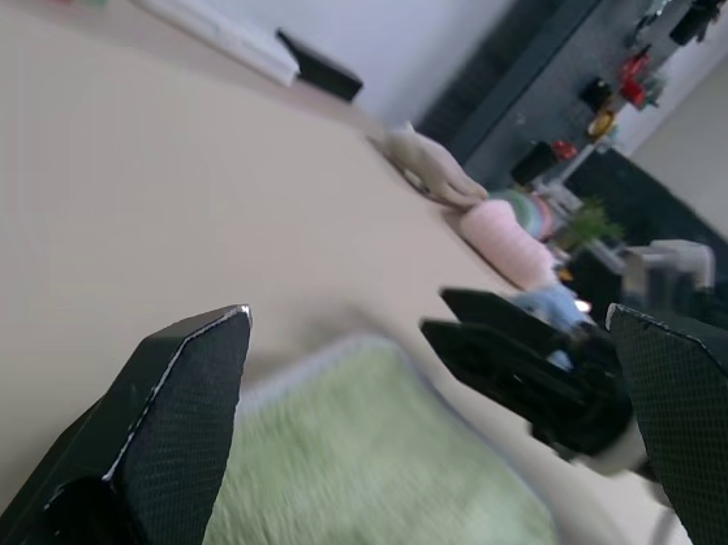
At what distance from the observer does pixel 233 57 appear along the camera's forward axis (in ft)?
1.919

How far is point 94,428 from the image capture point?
2.44 inches

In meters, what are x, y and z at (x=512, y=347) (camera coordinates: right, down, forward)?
(0.065, 0.033, 0.224)

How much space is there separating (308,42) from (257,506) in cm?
78.1

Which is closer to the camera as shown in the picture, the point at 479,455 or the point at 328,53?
the point at 479,455

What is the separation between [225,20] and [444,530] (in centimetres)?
55.4

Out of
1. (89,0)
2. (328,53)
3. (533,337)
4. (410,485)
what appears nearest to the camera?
(410,485)

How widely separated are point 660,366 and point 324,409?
0.506ft

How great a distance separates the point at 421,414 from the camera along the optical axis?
25.7 centimetres

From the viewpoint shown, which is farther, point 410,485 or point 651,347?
point 410,485

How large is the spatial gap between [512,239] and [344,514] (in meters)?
0.500

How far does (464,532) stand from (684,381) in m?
0.163

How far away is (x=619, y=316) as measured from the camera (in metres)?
0.098

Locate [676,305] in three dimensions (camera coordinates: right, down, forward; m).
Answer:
(0.137, 0.014, 0.219)

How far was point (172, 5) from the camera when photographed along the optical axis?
52.1 cm

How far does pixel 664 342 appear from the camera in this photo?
8.1cm

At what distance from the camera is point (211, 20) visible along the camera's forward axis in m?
0.549

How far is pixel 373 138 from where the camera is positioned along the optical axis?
28.72 inches

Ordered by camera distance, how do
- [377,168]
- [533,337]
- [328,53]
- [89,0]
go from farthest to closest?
[328,53] > [377,168] > [89,0] > [533,337]

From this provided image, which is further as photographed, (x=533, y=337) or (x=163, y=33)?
(x=163, y=33)

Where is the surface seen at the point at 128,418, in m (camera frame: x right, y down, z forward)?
(-0.029, 0.018, 0.063)

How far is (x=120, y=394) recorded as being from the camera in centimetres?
6.7

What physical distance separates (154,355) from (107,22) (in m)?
0.439
